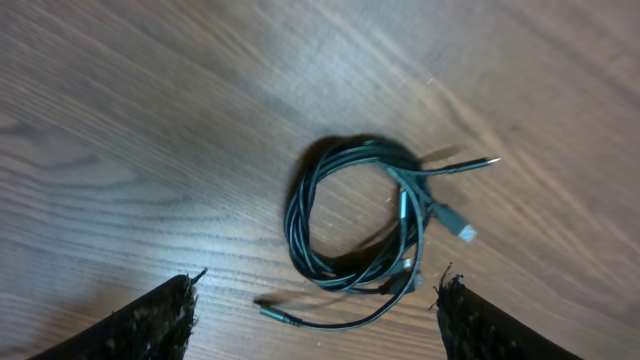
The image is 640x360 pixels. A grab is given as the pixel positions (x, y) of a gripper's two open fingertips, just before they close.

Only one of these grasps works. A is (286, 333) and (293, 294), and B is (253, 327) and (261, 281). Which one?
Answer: A

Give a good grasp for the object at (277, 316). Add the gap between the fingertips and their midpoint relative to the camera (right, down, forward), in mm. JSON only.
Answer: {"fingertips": [[285, 329], [289, 300]], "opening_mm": 32, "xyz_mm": [-28, 115, 278]}

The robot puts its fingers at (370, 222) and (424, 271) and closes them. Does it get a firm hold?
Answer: Yes

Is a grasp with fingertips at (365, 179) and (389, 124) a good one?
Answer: Yes

